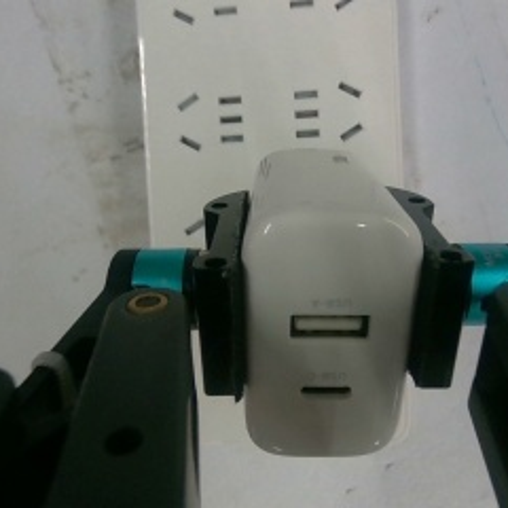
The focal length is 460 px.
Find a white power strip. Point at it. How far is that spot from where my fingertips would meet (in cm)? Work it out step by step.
Where the fingertips would meet: at (313, 280), depth ~ 11.2 cm
White power strip: at (271, 73), depth ~ 15.1 cm
Ahead = object depth - fingertip depth = 15.1 - 11.2 = 3.9 cm
Right of the fingertips ~ -1.0 cm
Down from the fingertips ~ -6.6 cm
Total distance = sqrt(ahead**2 + right**2 + down**2) = sqrt(3.9**2 + (-1.0)**2 + (-6.6)**2) = 7.7 cm
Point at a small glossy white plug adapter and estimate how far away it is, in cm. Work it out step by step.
Location: (331, 238)
Edges: (246, 303), (411, 303)
Size in pixels = 411 - 246 = 165 px
Actual size ~ 3.1 cm
Distance = focal length * actual size / size in pixels = 460 * 3.1 / 165 = 8.6 cm
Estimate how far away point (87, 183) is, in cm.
19.0
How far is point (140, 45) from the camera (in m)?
0.155
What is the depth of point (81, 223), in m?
0.191
